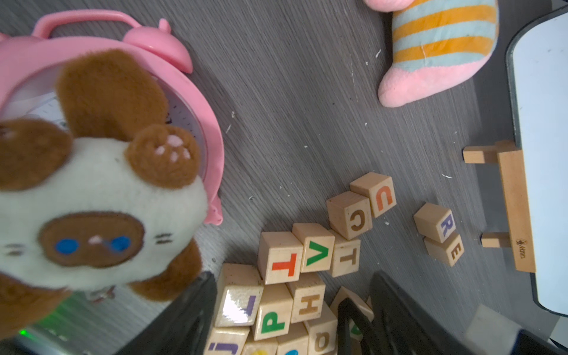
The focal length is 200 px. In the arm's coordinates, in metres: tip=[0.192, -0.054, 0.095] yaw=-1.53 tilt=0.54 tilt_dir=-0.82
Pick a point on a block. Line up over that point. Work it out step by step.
Block: pixel (281, 248)
Going straight down, the gripper lands at: (248, 222)
Offset right in the image ≈ 0.018 m
Offset up in the image ≈ -0.013 m
Image right, in the arm's axes = (cos(yaw), sin(yaw)) = (cos(-1.53), sin(-1.53)) = (0.041, -0.999)
Image up, in the arm's axes = (-sin(yaw), cos(yaw)) = (0.999, 0.041)
Move = offset right × image right + offset up × image up = 0.018 × (0.041, -0.999) + (-0.013) × (0.999, 0.041) = (-0.012, -0.019) m
Goal = tip + move = (0.192, -0.054) + (-0.012, -0.019) = (0.180, -0.073) m
Length of the move = √((-0.012)² + (-0.019)²) = 0.022 m
Lined up already (within 0.02 m)? 0.022 ≥ 0.02, so no
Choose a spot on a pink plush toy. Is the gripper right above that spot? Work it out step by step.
Pink plush toy: pixel (444, 32)
Going straight down, the gripper lands at: (248, 222)
Offset right in the image ≈ 0.132 m
Offset up in the image ≈ 0.138 m
Image right, in the arm's axes = (cos(yaw), sin(yaw)) = (cos(-1.53), sin(-1.53)) = (0.041, -0.999)
Image up, in the arm's axes = (-sin(yaw), cos(yaw)) = (0.999, 0.041)
Move = offset right × image right + offset up × image up = 0.132 × (0.041, -0.999) + 0.138 × (0.999, 0.041) = (0.143, -0.126) m
Goal = tip + move = (0.192, -0.054) + (0.143, -0.126) = (0.335, -0.180) m
Length of the move = √(0.143² + (-0.126)²) = 0.191 m
Lined up (within 0.02 m)? 0.191 ≥ 0.02, so no
